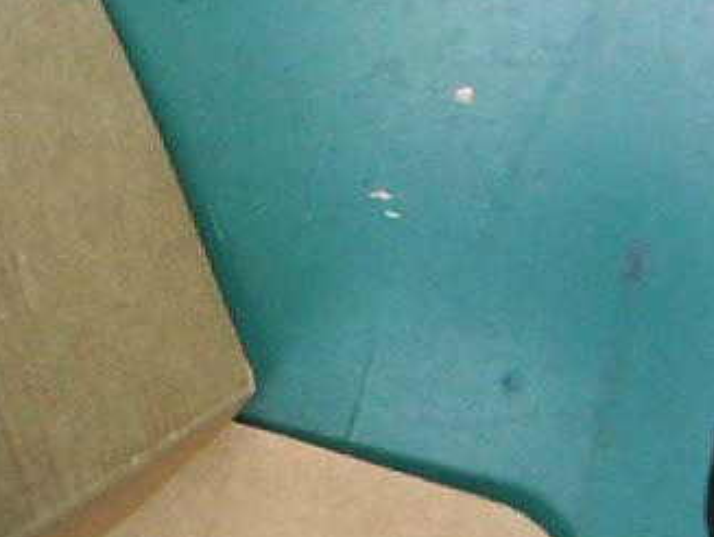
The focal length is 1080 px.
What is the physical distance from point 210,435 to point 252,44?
9.0cm

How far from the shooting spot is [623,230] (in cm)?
23.1

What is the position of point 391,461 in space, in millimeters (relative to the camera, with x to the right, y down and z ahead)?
(8, 43, 251)

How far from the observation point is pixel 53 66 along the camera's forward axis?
212mm

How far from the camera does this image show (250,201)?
251mm

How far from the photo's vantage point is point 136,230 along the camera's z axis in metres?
0.221

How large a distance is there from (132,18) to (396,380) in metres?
0.105

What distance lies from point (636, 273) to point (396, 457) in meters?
0.067

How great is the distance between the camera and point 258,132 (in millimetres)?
248

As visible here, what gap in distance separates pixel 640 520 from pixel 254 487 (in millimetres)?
86

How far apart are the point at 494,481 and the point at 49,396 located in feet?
0.371

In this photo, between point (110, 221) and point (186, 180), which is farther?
point (186, 180)

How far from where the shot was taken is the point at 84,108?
218mm

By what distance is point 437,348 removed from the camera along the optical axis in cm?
24.4

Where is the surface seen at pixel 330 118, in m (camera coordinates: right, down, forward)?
(-0.006, -0.034, 0.243)

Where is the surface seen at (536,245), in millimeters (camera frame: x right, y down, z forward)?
(39, -5, 236)

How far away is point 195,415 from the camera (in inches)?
8.50

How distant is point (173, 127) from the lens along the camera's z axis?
0.830ft

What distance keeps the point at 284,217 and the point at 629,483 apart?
94 millimetres

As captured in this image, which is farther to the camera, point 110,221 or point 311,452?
point 311,452
